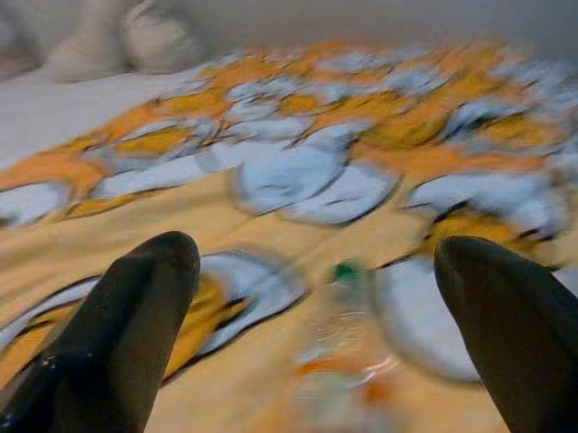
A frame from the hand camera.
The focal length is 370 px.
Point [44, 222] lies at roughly 354 mm from the camera.
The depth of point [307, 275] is 245 mm.
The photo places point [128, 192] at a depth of 385 mm.
